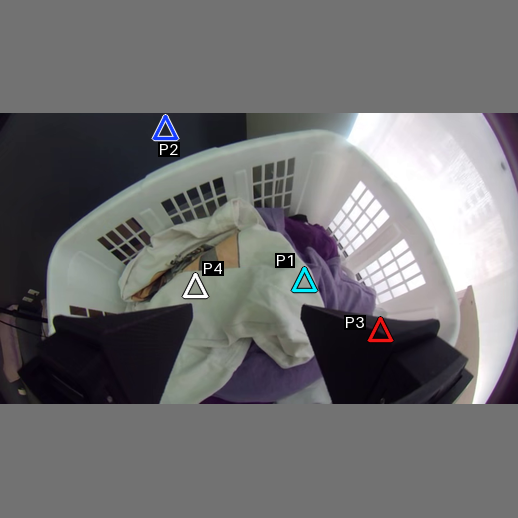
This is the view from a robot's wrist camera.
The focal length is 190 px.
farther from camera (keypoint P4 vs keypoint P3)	Keypoint P4.
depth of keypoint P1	21.4 centimeters.
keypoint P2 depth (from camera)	48.6 centimeters.
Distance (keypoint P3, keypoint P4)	21.8 centimeters.
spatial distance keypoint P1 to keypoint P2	67.1 centimeters.
